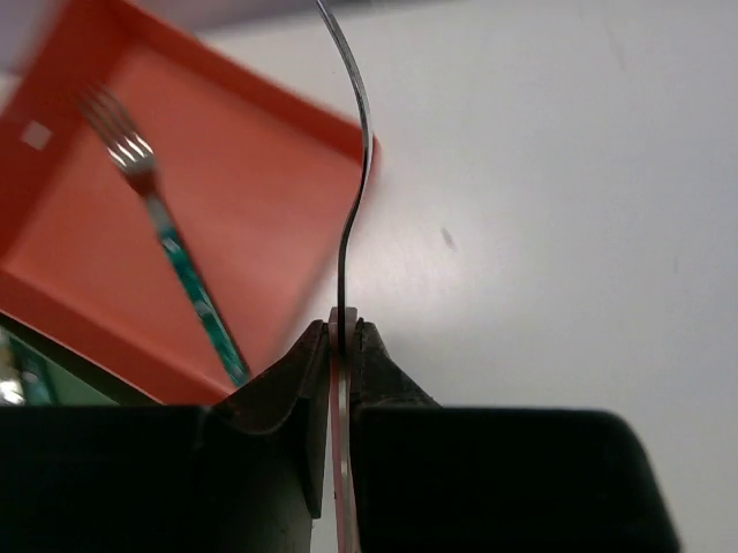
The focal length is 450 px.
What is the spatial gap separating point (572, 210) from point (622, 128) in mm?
71

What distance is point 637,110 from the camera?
31.7 cm

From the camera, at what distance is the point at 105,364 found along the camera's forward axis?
253 mm

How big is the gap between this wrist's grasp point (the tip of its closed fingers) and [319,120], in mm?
170

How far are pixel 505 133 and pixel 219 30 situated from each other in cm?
21.3

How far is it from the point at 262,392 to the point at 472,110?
29.0cm

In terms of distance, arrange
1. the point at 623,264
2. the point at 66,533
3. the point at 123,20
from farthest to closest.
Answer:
the point at 623,264
the point at 123,20
the point at 66,533

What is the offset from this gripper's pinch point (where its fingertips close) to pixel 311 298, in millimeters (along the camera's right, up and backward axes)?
(-27, 5, -154)

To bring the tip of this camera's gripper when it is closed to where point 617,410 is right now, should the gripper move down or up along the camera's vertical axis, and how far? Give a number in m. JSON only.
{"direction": "down", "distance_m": 0.069}

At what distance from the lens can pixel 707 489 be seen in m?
0.291

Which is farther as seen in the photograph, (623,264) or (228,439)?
(623,264)

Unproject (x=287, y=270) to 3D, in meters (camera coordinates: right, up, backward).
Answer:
(-0.049, 0.007, -0.306)

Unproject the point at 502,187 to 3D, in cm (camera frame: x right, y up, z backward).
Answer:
(9.8, 6.5, -31.3)

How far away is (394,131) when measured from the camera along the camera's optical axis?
12.52 inches

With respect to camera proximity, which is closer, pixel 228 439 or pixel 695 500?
pixel 228 439

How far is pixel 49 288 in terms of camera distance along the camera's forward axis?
30.6 centimetres

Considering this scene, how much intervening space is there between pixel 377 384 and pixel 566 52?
0.331 metres

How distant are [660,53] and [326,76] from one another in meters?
0.240

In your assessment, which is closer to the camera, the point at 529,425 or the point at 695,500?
the point at 529,425

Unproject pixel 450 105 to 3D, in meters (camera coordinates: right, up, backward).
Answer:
(0.064, 0.124, -0.320)

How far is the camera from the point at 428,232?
0.310 m

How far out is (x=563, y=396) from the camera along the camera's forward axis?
298mm

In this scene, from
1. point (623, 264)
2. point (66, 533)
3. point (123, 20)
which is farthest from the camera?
point (623, 264)

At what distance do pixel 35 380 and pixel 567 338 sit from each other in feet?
1.163

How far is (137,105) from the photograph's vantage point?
1.041 ft

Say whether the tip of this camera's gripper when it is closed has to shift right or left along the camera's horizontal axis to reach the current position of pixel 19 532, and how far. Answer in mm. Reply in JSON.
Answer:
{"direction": "left", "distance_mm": 17}

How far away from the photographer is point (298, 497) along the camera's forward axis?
0.223 feet
